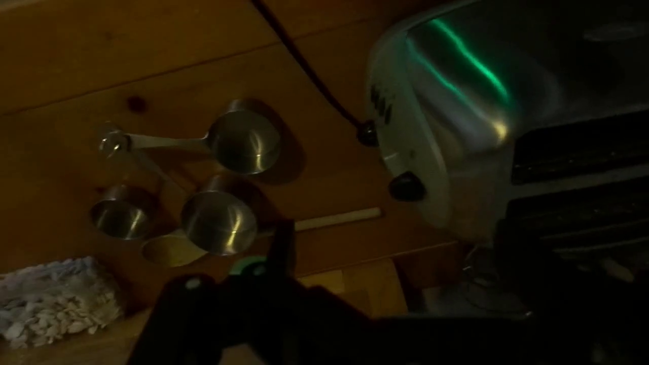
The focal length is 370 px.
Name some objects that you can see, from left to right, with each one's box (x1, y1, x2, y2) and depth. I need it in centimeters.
1. wooden cutting board: [0, 259, 407, 365], 49.0 cm
2. metal measuring cup: [90, 185, 157, 240], 42.8 cm
3. metal measuring cup: [124, 99, 283, 175], 37.5 cm
4. wooden spoon: [141, 207, 381, 267], 47.3 cm
5. silver toaster: [366, 0, 649, 250], 21.4 cm

